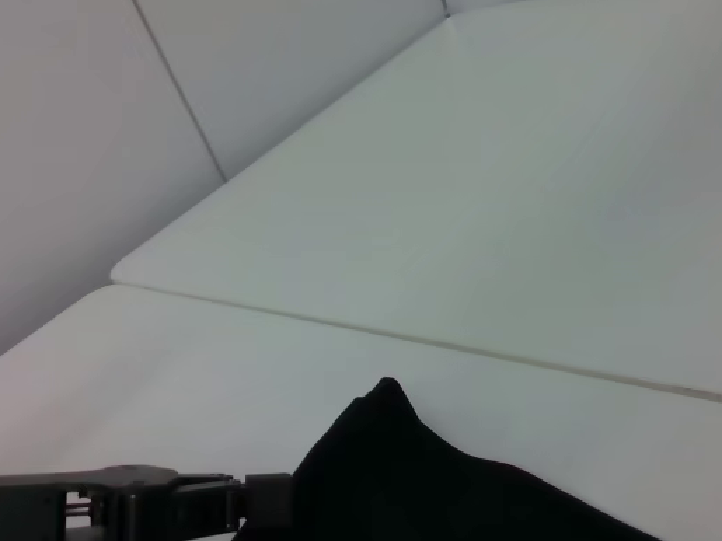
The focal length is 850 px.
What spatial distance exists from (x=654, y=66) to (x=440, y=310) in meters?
0.349

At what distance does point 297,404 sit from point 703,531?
0.817 feet

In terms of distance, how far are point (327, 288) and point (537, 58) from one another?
38.9 cm

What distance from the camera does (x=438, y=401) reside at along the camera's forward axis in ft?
1.515

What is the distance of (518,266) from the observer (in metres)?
0.545

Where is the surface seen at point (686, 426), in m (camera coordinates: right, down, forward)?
(0.147, 0.071, 0.381)

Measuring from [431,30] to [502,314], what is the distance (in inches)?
26.89

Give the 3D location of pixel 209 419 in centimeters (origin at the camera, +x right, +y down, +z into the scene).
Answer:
(-9.4, 9.3, 53.5)

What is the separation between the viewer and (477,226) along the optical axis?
0.611m

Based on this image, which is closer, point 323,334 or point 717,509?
point 717,509

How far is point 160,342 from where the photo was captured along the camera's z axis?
2.129ft

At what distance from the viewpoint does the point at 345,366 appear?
20.67 inches

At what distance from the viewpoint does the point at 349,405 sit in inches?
18.88

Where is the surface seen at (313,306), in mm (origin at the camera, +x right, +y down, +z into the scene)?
(-34, 25, 604)

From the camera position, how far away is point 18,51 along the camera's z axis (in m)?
0.762

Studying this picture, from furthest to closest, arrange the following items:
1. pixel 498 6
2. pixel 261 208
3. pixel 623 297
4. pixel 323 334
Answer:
pixel 498 6
pixel 261 208
pixel 323 334
pixel 623 297

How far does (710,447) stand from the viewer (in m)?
0.366

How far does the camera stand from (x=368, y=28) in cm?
103.3

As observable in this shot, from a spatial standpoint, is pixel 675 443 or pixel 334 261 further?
pixel 334 261

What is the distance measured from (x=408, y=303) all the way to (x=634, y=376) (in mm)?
176

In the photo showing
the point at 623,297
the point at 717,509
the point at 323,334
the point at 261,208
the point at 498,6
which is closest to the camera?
the point at 717,509

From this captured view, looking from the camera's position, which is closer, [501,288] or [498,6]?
[501,288]

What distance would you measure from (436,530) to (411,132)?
0.505m
